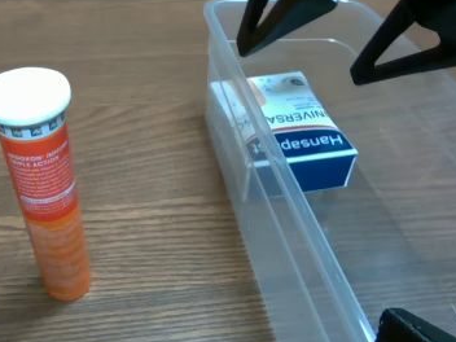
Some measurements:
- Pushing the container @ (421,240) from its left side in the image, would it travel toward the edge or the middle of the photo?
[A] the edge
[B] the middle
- A
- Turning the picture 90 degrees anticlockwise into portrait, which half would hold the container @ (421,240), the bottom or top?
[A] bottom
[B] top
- B
